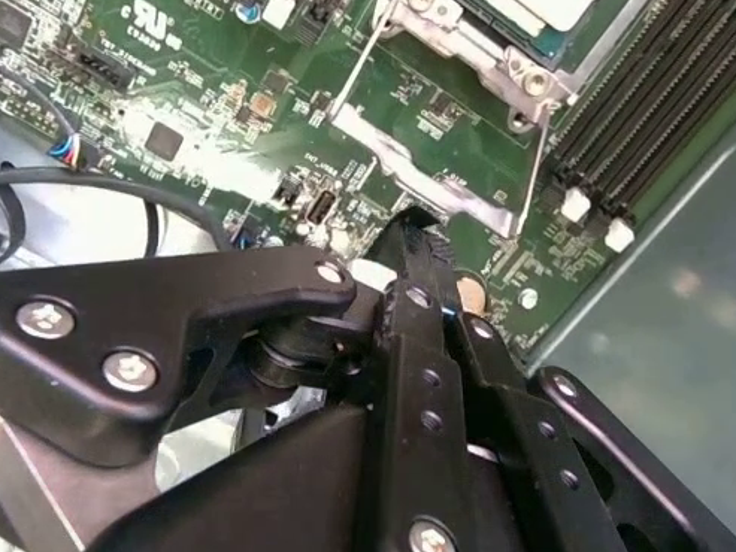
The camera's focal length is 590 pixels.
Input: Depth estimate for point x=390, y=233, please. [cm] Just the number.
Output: 16.5
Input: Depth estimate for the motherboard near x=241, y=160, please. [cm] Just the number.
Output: 21.5
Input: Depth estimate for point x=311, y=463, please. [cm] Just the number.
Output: 7.7
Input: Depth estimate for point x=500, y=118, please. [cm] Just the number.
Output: 20.8
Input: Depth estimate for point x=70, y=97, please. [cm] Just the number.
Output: 20.6
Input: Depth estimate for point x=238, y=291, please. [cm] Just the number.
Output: 9.7
